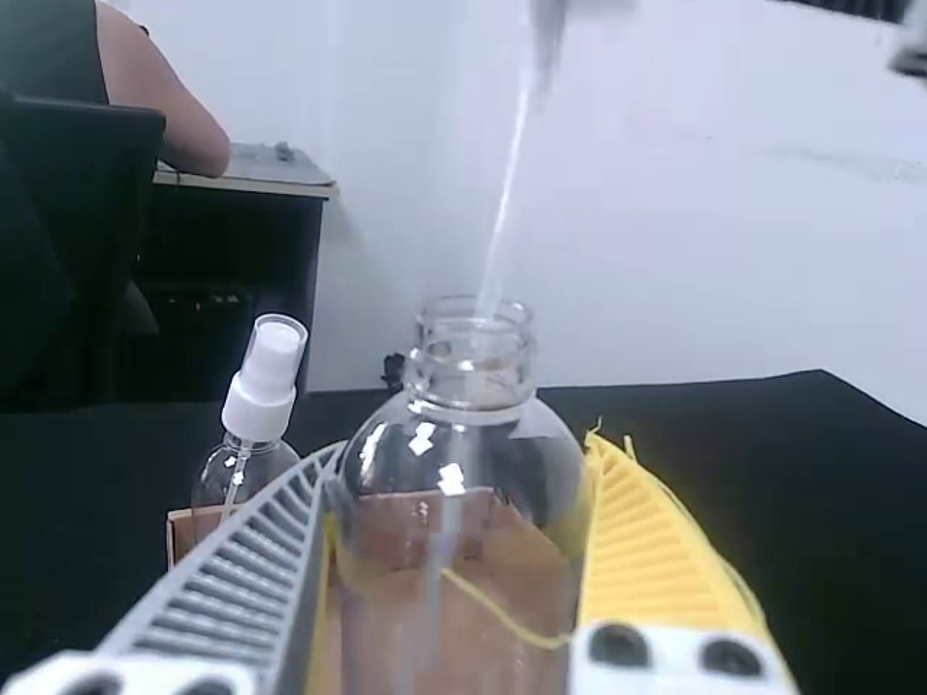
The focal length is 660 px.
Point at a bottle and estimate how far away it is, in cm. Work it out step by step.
Position in the image: (458, 493)
Edges: (328, 495), (590, 495)
Size in pixels = 590 - 328 = 262 px
Physical size ≈ 4.4 cm
Depth = focal length × physical size / size in pixels = 660 × 4.4 / 262 = 11.1 cm
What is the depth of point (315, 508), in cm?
10.5
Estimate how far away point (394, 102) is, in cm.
159.2
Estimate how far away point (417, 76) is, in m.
1.562
